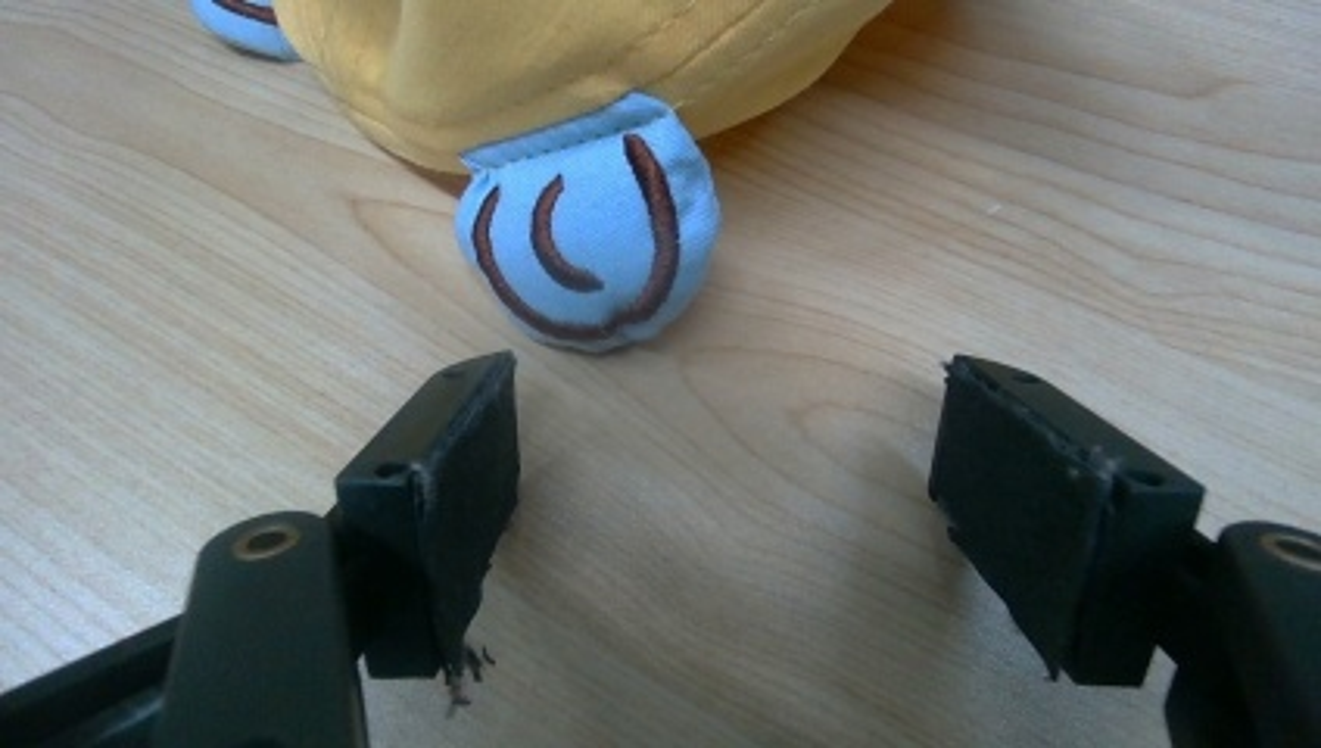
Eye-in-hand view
In reality, the small light-blue ear at [596, 235] is 0.040 meters wide.
